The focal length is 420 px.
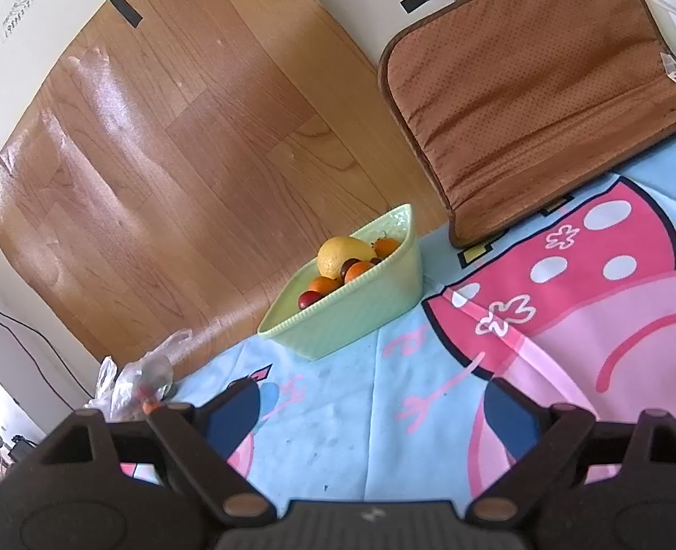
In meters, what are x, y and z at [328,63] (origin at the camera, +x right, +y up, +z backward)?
(-0.014, 0.254, -0.463)

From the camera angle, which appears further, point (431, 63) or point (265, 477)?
point (431, 63)

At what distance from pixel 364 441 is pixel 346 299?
0.128 meters

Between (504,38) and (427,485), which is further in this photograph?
(504,38)

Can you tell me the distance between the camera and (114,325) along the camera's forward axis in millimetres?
732

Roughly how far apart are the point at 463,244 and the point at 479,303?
0.358ft

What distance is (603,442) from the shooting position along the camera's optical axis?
3.07 inches

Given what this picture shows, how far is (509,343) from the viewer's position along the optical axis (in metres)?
0.237

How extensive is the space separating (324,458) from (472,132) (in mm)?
400

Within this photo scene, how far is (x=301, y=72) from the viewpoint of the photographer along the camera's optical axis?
468 mm

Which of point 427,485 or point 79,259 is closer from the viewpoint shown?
point 427,485

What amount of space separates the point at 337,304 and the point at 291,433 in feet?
0.371

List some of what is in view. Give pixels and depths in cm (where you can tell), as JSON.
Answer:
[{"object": "pale green bowl", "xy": [358, 298], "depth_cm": 34.9}, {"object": "yellow lemon", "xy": [344, 256]}, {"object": "brown cushion", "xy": [544, 92], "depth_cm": 43.2}, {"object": "clear plastic bag", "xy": [140, 375]}]

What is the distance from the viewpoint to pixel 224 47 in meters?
0.464

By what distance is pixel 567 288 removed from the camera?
0.782 feet

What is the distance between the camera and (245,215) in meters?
0.583

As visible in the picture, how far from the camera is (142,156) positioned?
1.818 feet

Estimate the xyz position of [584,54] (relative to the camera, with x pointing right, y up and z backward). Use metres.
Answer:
(0.293, 0.272, -0.395)
